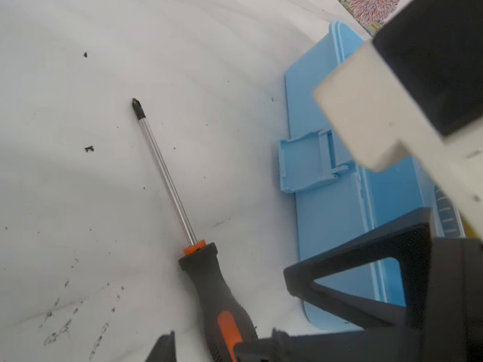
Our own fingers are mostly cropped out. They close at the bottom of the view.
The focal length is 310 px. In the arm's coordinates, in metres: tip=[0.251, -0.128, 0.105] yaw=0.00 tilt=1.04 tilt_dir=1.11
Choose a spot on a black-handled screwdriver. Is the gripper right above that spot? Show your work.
Black-handled screwdriver: at (225, 316)
Where the gripper would land: (111, 341)
Gap right in the picture ≈ 0.057 m
Gap up in the picture ≈ 0.011 m
Picture right, in the arm's axes = (cos(yaw), sin(yaw)) = (cos(0.00), sin(0.00)) = (1.000, 0.000)
Picture up, in the arm's axes = (-sin(yaw), cos(yaw)) = (0.000, 1.000)
Move = gap right × picture right + gap up × picture up = 0.057 × (1.000, 0.000) + 0.011 × (0.000, 1.000) = (0.057, 0.011) m
New position = tip + move = (0.251, -0.128) + (0.057, 0.011) = (0.308, -0.117) m
Distance to move = √(0.057² + 0.011²) = 0.058 m
Lined up (within 0.02 m)? 0.058 ≥ 0.02, so no
